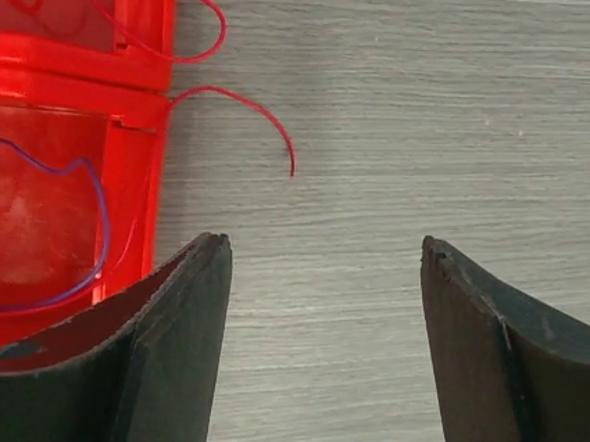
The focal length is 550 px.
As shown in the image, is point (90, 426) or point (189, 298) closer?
point (90, 426)

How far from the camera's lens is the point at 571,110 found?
288mm

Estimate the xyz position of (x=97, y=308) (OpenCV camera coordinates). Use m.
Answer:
(-0.034, 0.015, 0.098)

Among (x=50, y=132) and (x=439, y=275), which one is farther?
(x=50, y=132)

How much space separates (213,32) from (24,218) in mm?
123

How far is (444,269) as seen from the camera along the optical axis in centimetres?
11.8

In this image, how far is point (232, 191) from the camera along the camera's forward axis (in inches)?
10.67

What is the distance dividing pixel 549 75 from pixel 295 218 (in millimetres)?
159

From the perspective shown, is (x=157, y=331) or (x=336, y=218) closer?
(x=157, y=331)

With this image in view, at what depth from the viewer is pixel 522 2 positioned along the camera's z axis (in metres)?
0.276

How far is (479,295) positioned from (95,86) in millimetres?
162

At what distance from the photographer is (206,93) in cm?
26.3

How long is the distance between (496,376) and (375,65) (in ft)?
0.705

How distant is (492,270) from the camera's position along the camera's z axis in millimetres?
295

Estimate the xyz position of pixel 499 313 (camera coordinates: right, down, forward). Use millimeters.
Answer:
(34, 15, 89)

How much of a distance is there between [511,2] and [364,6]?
0.268 feet

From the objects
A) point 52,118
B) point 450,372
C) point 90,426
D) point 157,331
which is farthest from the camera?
point 52,118

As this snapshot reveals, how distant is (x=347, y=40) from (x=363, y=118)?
4.0 centimetres

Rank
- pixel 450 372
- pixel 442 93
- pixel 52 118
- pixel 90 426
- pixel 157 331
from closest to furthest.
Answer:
1. pixel 90 426
2. pixel 157 331
3. pixel 450 372
4. pixel 52 118
5. pixel 442 93

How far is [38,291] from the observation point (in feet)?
0.873

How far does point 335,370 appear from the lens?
291 mm

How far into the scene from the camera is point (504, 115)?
0.284 metres

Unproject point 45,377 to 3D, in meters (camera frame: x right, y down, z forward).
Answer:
(-0.024, 0.015, 0.056)
